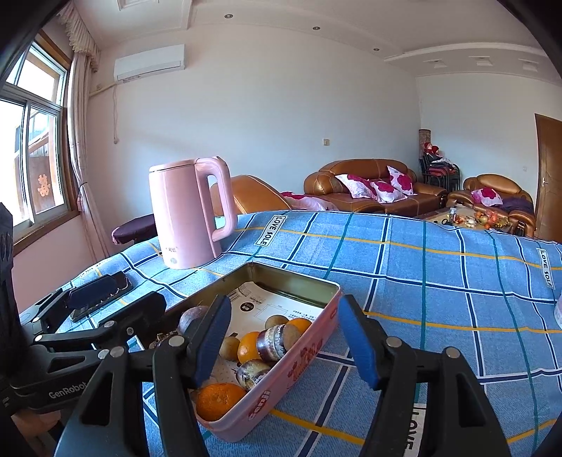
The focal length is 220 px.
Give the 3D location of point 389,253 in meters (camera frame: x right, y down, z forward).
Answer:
(0.180, 0.019, 0.335)

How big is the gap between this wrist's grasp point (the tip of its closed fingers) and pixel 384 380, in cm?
7.9

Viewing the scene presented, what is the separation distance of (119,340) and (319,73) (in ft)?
10.62

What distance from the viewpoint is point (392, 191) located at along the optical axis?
91.80 inches

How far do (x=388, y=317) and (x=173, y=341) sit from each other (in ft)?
0.80

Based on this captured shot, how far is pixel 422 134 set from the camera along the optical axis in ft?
10.89

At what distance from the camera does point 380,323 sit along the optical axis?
229 mm

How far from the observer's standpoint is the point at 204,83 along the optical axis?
177.1 centimetres

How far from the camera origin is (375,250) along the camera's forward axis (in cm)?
35.0

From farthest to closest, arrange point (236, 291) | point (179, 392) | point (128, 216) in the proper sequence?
point (128, 216)
point (236, 291)
point (179, 392)

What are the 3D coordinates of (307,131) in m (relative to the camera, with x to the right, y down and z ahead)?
(0.296, -1.392, 2.459)

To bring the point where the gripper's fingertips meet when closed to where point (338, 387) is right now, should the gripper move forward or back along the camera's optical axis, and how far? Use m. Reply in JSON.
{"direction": "forward", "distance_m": 0.032}

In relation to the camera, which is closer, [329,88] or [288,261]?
[288,261]

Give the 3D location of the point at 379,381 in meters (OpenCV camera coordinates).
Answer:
(0.035, 0.050, 0.060)

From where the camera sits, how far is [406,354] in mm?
67

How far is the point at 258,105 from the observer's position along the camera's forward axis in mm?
2111

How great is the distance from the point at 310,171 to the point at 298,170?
7.24 inches

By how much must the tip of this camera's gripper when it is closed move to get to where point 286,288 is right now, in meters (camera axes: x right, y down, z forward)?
(0.003, 0.029, 0.171)

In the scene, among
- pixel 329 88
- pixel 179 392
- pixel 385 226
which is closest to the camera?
pixel 179 392

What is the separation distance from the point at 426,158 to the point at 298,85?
258.0 cm

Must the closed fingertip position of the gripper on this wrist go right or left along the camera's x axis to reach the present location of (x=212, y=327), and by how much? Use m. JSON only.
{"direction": "left", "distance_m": 0.033}

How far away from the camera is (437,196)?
2512 mm

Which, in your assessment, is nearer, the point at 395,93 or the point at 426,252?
the point at 426,252

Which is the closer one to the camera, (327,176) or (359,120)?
(327,176)

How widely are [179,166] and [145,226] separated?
1531 millimetres

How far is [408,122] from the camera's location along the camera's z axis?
3.10m

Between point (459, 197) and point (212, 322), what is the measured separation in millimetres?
3504
